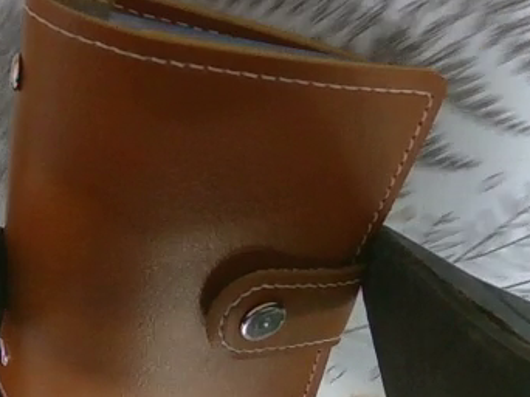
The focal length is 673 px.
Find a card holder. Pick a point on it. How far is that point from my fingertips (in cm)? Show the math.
Where the fingertips would meet: at (184, 239), depth ≈ 14.9 cm
Card holder: at (191, 227), depth ≈ 11.5 cm
Forward = object depth - fingertip depth = 11.5 - 14.9 = -3.4 cm
Right of the fingertips ≈ 0.1 cm
Down from the fingertips ≈ -0.6 cm
Distance = √(forward² + right² + down²) = √((-3.4)² + 0.1² + (-0.6)²) = 3.5 cm
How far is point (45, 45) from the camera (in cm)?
10.9
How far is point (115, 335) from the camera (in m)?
0.126
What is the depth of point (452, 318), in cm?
9.6
